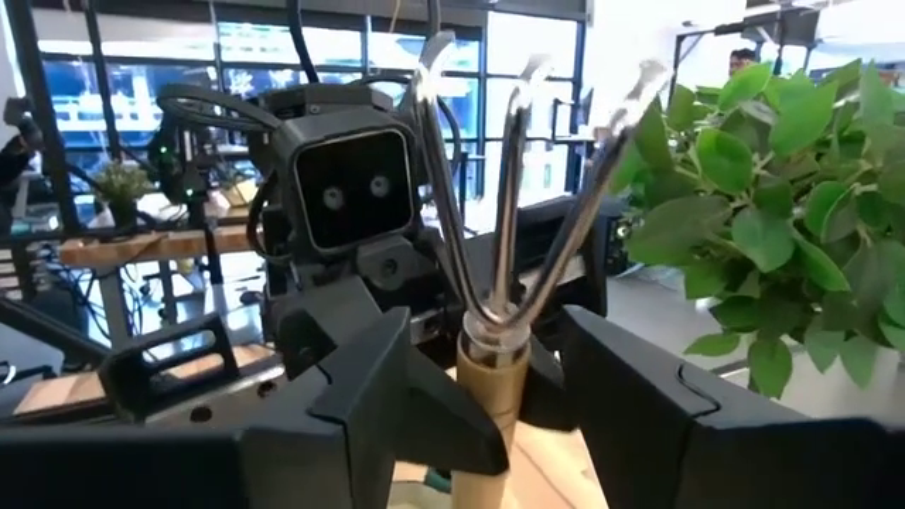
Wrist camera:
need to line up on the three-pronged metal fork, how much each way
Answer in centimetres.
left by 0.2 cm, down by 0.3 cm
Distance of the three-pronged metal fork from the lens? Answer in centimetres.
about 10.1 cm
